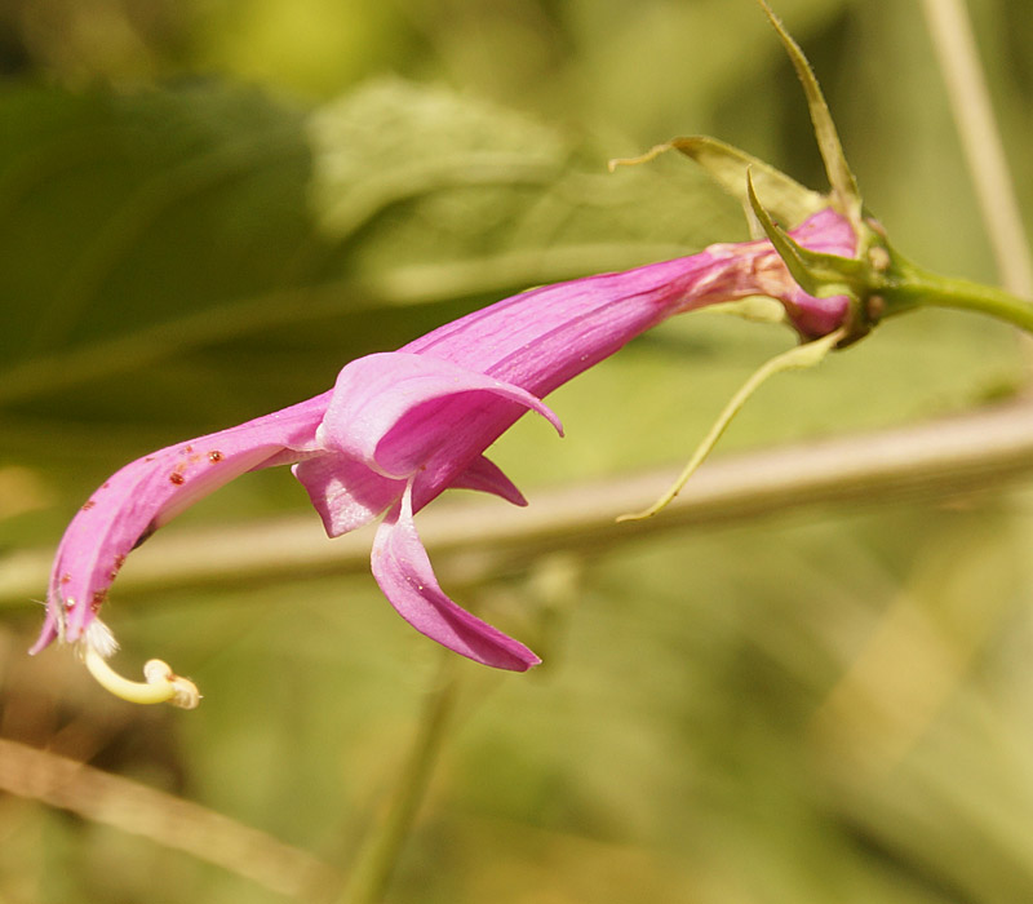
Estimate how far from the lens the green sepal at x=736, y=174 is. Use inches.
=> about 3.0 inches
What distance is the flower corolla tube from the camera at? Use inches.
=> about 2.6 inches
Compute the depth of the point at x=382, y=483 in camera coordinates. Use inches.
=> about 2.7 inches
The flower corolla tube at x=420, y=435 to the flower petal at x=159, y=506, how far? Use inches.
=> about 0.4 inches
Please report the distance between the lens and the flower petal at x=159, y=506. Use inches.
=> about 2.7 inches
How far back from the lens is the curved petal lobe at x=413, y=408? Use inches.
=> about 2.6 inches
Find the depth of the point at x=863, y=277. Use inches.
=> about 3.0 inches
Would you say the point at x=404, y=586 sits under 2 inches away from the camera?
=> nope
